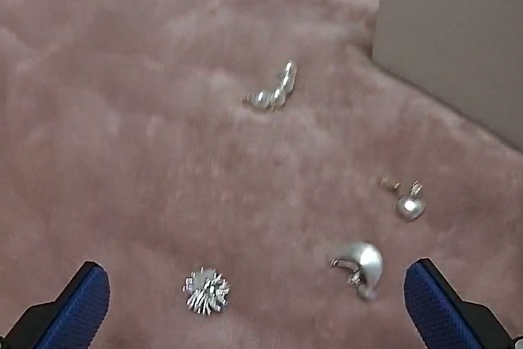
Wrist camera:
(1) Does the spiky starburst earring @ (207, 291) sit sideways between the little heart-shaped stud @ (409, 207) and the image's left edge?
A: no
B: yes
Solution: B
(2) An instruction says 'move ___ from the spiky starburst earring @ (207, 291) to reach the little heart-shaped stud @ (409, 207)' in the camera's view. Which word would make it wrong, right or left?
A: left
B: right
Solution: A
